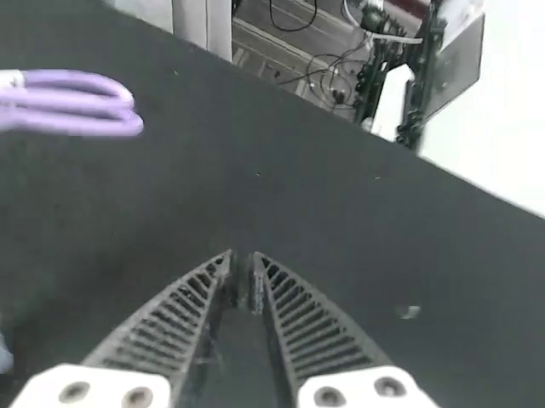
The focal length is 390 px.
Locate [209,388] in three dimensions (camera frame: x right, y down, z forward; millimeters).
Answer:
(-45, 147, 302)

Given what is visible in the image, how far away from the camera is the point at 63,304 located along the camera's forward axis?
0.294 meters

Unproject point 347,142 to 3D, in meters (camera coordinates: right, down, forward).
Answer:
(0.083, -0.061, 0.400)

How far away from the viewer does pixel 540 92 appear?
2.238ft

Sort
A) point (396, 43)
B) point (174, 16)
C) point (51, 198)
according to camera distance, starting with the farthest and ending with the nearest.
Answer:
point (396, 43)
point (174, 16)
point (51, 198)

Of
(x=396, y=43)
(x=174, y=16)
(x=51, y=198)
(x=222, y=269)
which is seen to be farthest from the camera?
(x=396, y=43)

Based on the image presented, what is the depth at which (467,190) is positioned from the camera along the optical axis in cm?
42.1

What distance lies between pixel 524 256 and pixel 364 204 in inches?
7.43

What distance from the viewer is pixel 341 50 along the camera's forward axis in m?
1.297

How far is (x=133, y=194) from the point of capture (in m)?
0.331

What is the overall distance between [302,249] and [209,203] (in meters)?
0.094

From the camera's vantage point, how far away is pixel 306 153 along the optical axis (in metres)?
0.385

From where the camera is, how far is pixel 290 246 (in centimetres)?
35.2

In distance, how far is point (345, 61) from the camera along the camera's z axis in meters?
1.281

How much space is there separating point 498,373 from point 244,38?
3.707 ft

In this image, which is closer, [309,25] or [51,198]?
[51,198]

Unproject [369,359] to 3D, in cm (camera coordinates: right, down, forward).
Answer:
(2.3, 3.5, 8.6)

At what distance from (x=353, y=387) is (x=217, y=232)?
27.1 cm

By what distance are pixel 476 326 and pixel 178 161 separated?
1.063ft

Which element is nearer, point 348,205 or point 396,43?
point 348,205

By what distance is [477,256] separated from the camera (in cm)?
39.9

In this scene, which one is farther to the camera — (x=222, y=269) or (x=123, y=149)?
(x=123, y=149)

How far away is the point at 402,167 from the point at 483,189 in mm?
100
